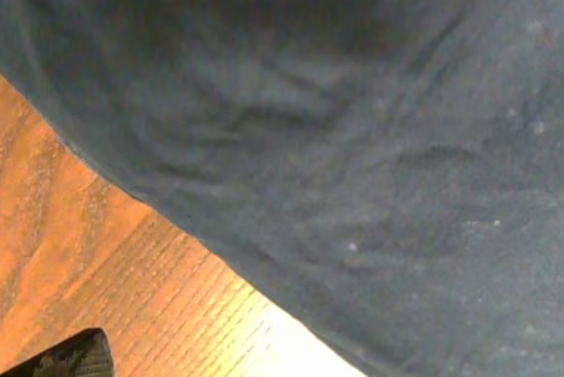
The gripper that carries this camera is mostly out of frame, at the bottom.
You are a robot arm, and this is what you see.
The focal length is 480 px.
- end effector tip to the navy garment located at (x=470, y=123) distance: 5 in
